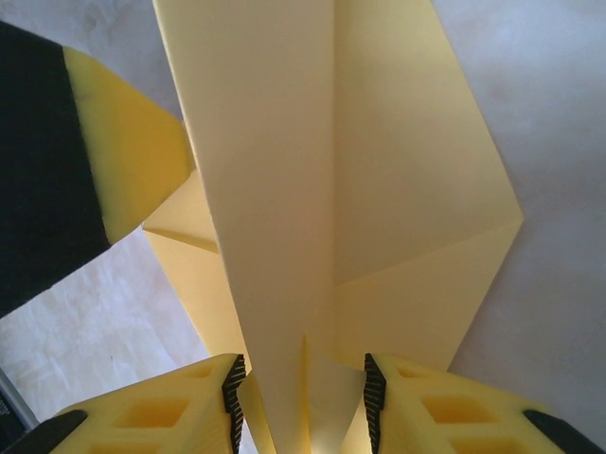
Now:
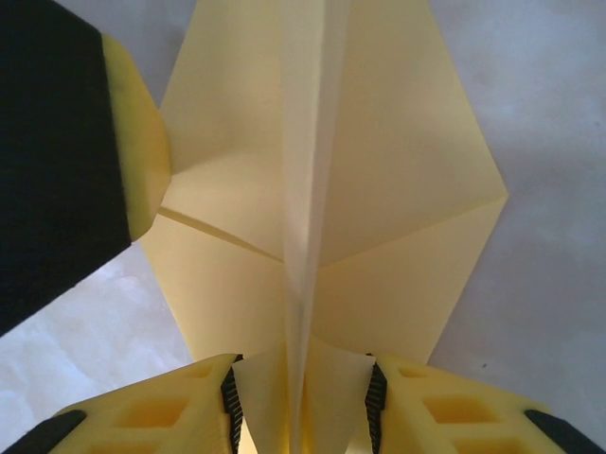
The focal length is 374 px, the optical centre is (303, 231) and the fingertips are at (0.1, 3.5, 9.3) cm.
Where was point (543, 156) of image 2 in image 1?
[568, 174]
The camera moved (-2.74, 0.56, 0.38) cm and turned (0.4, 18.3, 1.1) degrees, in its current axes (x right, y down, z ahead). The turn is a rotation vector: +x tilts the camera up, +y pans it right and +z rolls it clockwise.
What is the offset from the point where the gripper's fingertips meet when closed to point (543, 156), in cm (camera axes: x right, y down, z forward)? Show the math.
Same point in image 1: (568, 174)
Lens distortion: small
Without the rotation = (568, 174) rotated by (-0.4, -18.3, -1.1) degrees = (416, 182)
Parallax in x = 416 - 543 = -127 px
Pixels from centre = 416 - 303 = 113 px
Depth = (focal length * move right - pixels from centre * move ahead) / parallax = (374 * (-2.74) - 113 * 0.38) / (-127) = (-1024.76 - 42.94) / (-127) = -1067.7 / (-127) = 8.4 cm
Right of the camera = (x - centre x) * depth / focal length = (543 - 303) * 8.4 / 374 = 5.4 cm
Down from the camera = (y - centre y) * depth / focal length = (156 - 231) * 8.4 / 374 = -1.7 cm
Offset = (right, down, depth) - fingertips = (5.4, -1.7, 8.4) - (0.1, 3.5, 9.3) = (5.3, -5.2, -0.9) cm
If I closed now, would that point be between the fingertips? no
